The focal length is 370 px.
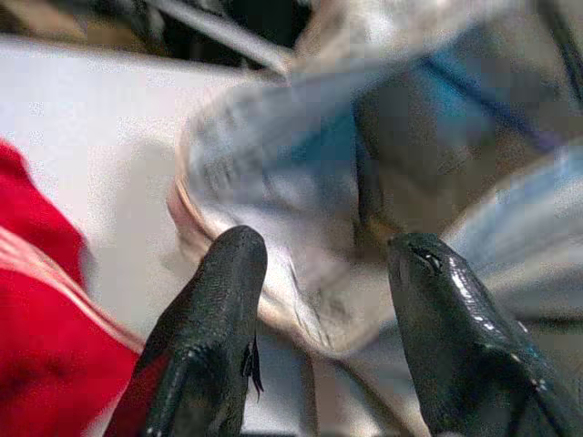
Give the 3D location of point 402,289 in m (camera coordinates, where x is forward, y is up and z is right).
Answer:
(0.084, -0.016, 0.025)

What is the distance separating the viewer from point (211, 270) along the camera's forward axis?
0.074m

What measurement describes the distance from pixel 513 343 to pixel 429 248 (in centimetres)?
2.6

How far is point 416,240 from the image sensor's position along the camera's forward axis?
83mm

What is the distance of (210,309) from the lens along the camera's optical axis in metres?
0.064

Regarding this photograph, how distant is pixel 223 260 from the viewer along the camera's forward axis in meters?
0.078

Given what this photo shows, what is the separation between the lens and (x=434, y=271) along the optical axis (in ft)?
0.243

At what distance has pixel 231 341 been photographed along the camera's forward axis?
0.209 feet

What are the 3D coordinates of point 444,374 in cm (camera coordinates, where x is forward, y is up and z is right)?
(6.6, -2.8, 2.7)

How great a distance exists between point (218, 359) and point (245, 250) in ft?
0.095

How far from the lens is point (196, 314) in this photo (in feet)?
0.207

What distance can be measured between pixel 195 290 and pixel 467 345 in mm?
49

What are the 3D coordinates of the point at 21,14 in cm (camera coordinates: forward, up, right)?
(93.2, 52.7, -69.2)

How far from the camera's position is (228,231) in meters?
0.095

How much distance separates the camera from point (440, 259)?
0.248 feet
